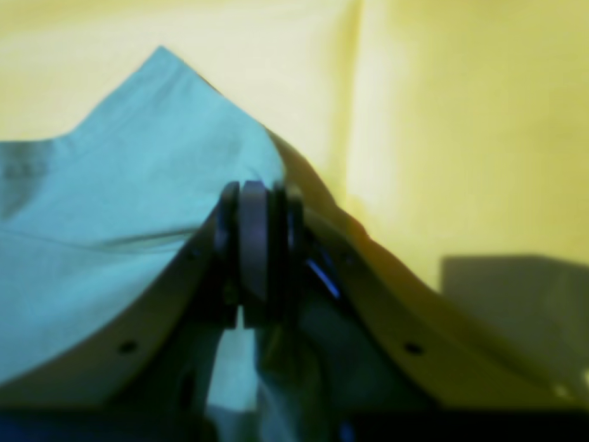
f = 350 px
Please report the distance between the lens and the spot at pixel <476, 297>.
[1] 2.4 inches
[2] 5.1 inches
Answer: [2] 5.1 inches
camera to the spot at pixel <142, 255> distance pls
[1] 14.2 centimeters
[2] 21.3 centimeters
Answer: [1] 14.2 centimeters
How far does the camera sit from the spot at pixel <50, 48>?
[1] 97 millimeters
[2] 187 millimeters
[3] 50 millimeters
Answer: [2] 187 millimeters
